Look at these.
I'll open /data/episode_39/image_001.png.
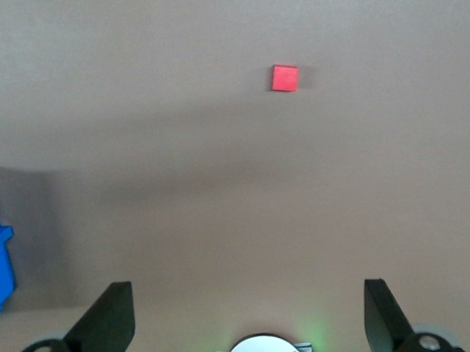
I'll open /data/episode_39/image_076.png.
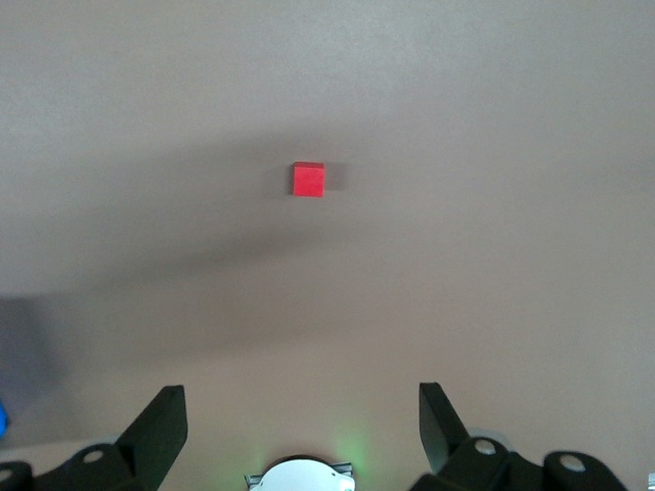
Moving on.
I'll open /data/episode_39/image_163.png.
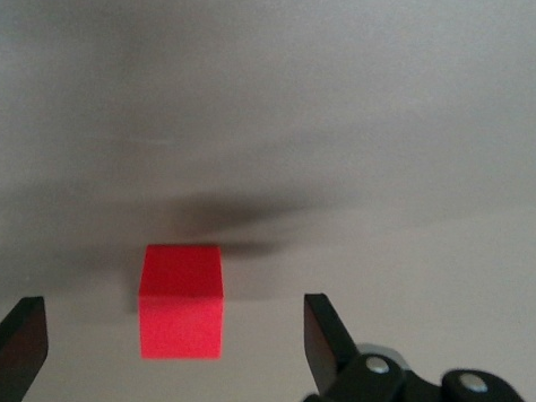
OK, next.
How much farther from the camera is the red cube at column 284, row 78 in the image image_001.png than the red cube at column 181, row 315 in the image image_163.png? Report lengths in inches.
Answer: 15.6 inches
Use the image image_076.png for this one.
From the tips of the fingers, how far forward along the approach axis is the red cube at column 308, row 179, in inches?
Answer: 12.4 inches
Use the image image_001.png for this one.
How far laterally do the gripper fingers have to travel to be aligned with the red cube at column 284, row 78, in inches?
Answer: Right by 1.1 inches
